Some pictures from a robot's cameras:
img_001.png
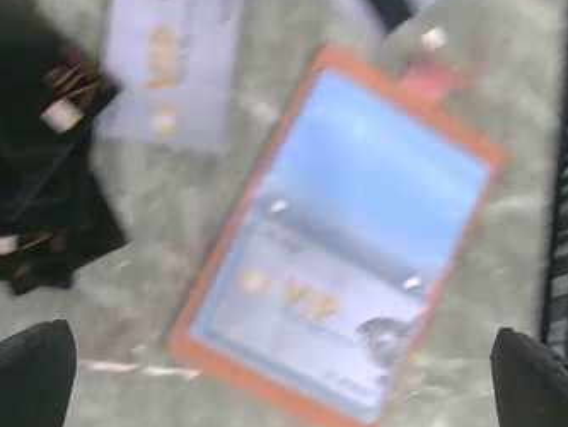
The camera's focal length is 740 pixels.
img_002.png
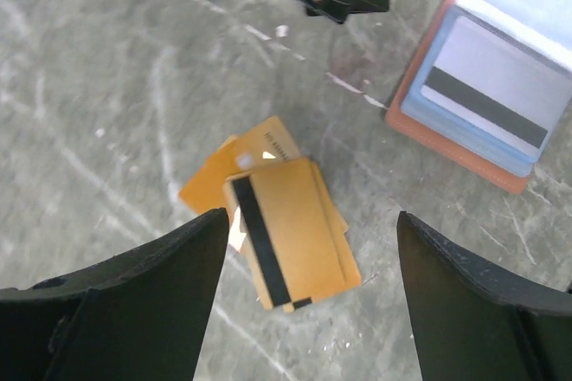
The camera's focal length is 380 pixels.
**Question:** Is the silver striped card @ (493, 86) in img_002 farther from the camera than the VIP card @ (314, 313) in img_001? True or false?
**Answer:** False.

